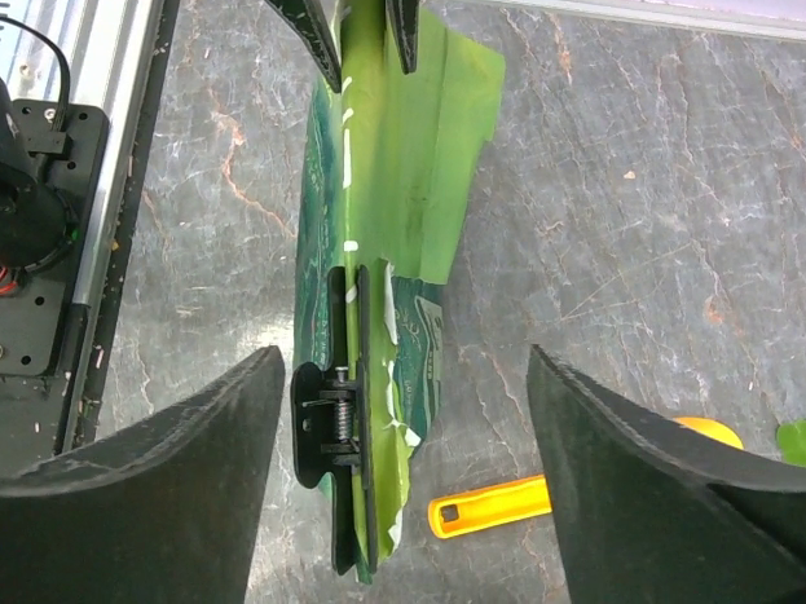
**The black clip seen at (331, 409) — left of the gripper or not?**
Yes

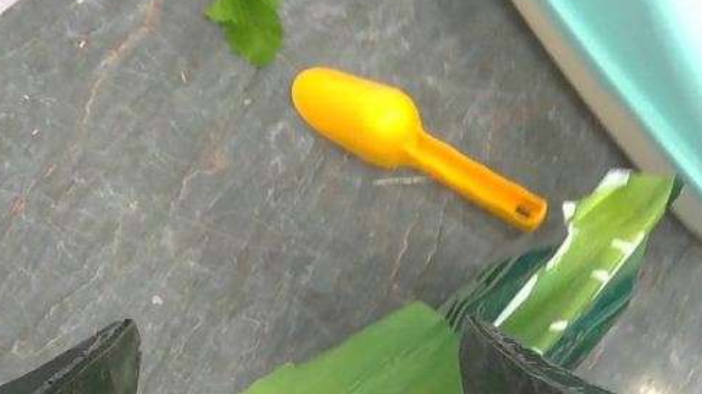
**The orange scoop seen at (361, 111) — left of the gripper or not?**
No

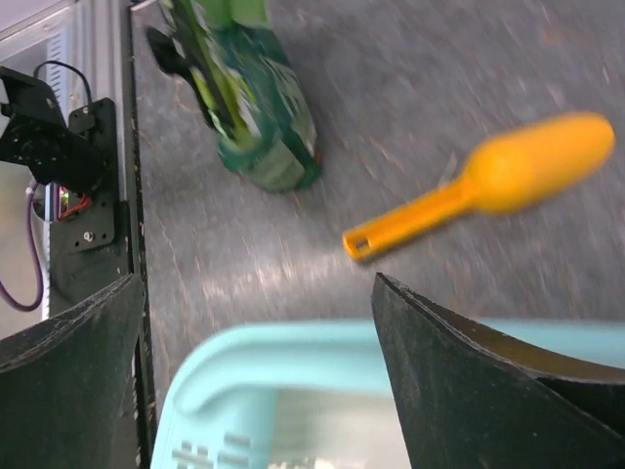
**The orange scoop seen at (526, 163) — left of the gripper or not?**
No

